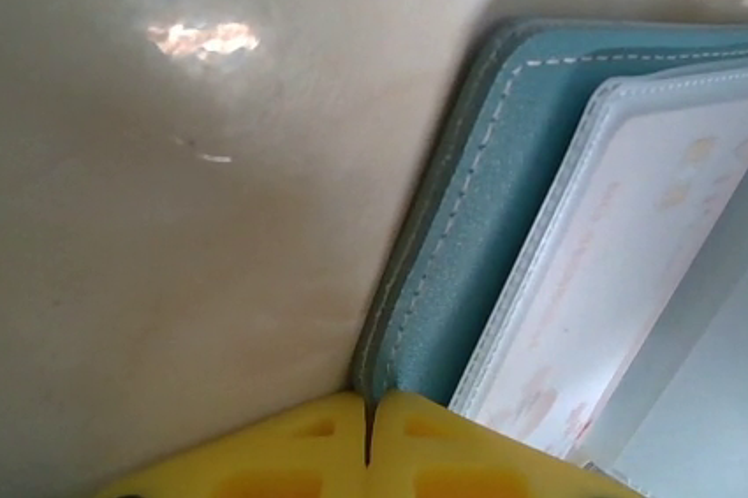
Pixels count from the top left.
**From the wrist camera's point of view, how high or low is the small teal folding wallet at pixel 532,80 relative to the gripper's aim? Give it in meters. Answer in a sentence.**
In the eye-in-hand camera, the up/down gap between the gripper's aim and the small teal folding wallet at pixel 532,80 is 0.051 m up.

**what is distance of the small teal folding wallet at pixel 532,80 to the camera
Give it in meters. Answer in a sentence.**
The small teal folding wallet at pixel 532,80 has a depth from the camera of 0.067 m.

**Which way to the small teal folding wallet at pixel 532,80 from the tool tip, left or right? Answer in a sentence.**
To center on the small teal folding wallet at pixel 532,80, the arm must translate right.

